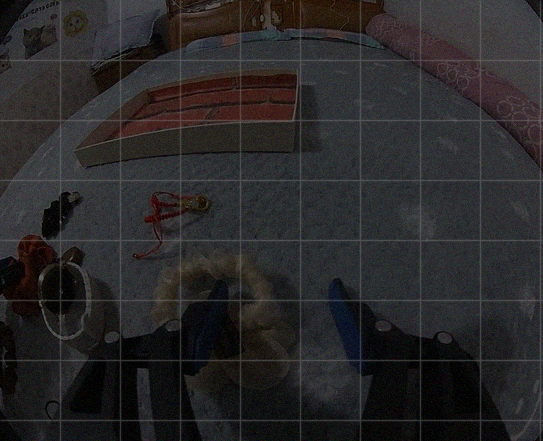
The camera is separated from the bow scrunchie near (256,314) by 9.9 centimeters.
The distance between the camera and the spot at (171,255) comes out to 14.9 centimeters.
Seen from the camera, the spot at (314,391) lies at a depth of 8.6 centimeters.
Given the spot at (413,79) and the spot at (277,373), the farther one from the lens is the spot at (413,79).
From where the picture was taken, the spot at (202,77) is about 35.6 centimeters away.
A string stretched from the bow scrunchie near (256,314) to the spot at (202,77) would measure 43.6 centimeters.
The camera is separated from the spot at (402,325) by 10.2 centimeters.
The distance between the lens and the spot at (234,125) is 19.5 centimeters.
